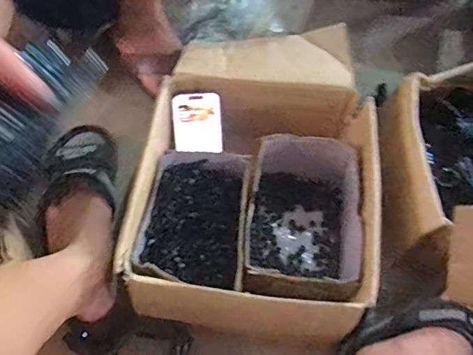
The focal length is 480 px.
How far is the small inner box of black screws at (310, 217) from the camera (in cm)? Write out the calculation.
Edges: (302, 136), (302, 299)
True size ≈ 22.6 cm
Size in the image = 299 - 136 = 163 px
Depth = focal length * true size / size in the image = 480 * 22.6 / 163 = 66.6 cm
